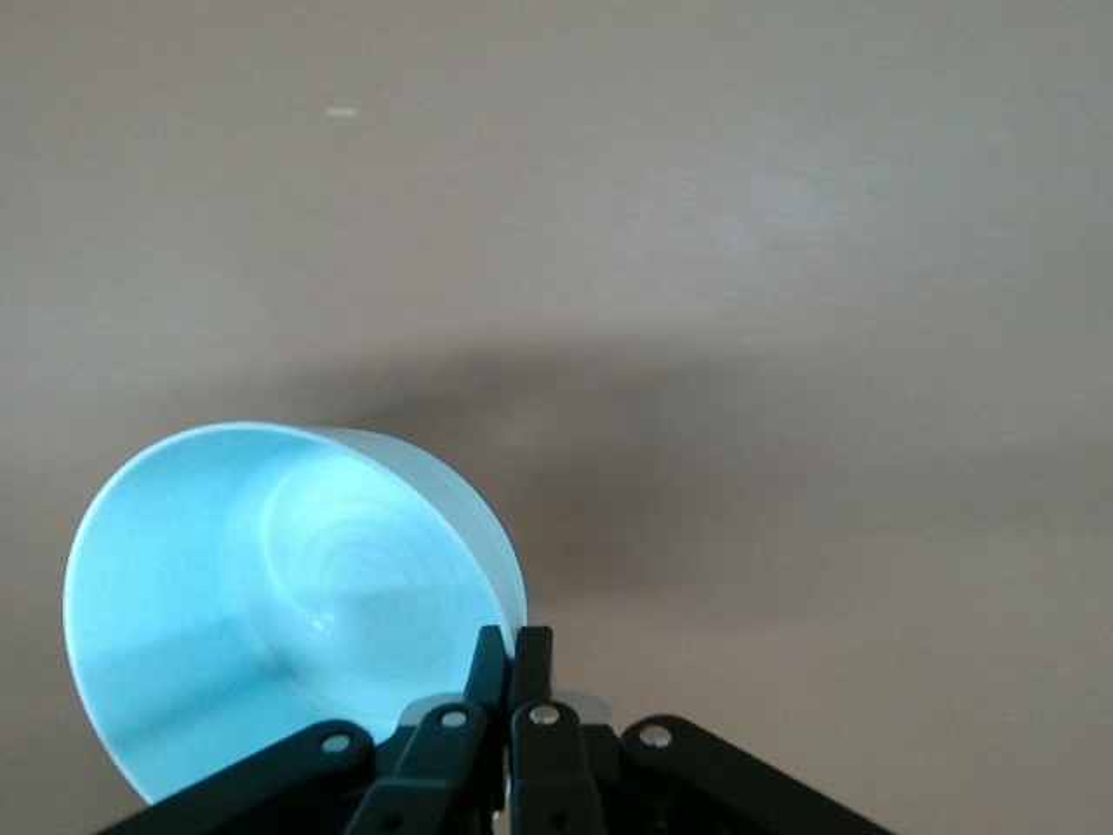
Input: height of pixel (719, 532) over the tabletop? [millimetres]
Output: 0
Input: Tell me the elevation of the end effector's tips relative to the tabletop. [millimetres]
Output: 131
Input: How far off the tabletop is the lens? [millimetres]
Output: 279
